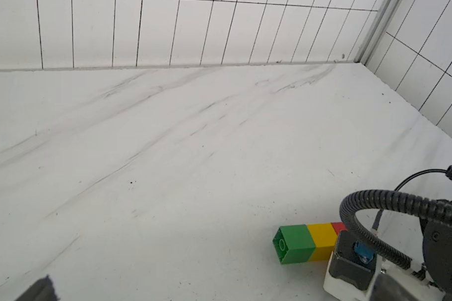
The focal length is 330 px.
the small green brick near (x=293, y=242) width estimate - 4.9 cm.
